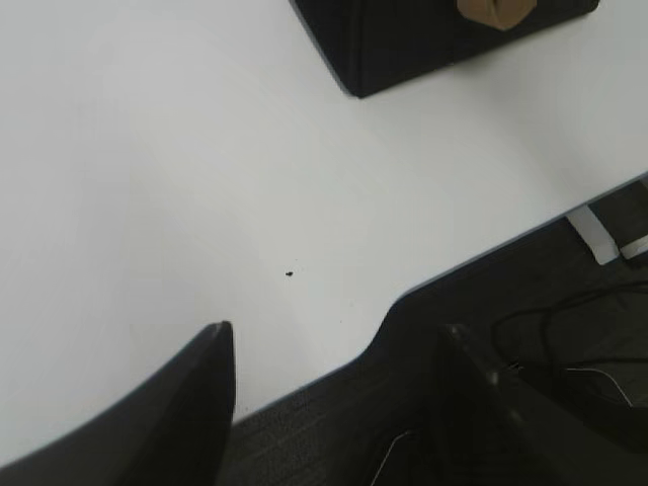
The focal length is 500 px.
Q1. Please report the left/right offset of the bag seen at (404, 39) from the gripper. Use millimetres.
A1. Right: 55 mm.

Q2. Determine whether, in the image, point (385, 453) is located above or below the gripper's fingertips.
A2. Below.

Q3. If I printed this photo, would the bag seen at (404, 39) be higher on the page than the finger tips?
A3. Yes.

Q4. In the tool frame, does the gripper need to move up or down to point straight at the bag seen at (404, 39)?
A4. Up.

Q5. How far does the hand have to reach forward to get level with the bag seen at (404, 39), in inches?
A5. 11.6 in.

